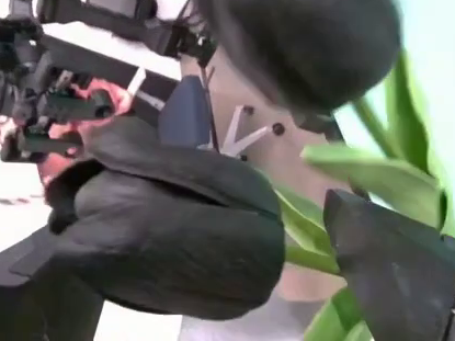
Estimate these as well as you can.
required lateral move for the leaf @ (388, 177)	right
